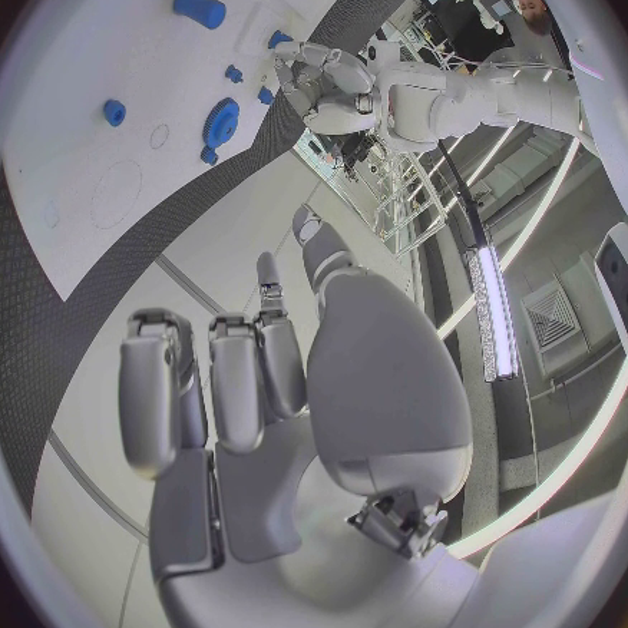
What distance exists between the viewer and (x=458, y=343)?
2.125 m

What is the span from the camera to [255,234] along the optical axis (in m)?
1.192

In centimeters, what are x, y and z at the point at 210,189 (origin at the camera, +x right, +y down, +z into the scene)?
(-21.8, -20.5, 34.0)

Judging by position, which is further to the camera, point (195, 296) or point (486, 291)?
point (195, 296)

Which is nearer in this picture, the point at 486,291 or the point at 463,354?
the point at 486,291

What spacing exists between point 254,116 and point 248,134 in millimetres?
38

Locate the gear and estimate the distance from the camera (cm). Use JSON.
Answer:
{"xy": [221, 119], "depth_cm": 18.7}

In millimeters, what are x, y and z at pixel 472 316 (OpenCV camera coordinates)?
(1993, 42, 1974)

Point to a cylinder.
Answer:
[200,6]

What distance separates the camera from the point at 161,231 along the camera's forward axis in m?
0.253

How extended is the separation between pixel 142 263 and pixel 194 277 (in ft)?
2.503

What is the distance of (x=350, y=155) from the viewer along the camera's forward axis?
178.2 centimetres

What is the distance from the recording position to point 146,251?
0.240 m

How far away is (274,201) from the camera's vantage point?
1237mm

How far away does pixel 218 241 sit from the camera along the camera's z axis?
1.008m

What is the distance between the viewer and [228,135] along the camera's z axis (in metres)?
0.215

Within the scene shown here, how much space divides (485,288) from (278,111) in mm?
749

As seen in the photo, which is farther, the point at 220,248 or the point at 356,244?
the point at 356,244

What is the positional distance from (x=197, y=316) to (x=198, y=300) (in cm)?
6.9
